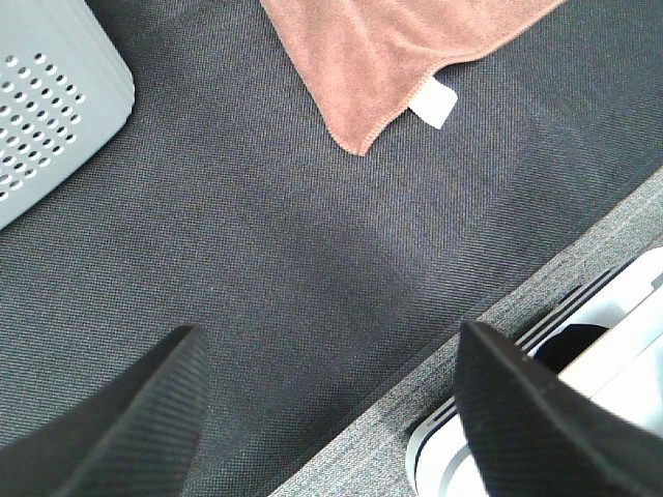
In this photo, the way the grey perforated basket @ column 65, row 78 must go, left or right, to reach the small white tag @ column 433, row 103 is right.
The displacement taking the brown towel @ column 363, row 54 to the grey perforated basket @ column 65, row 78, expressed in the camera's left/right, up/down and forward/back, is 16.4 centimeters to the left, 3.9 centimeters down and 7.8 centimeters back.
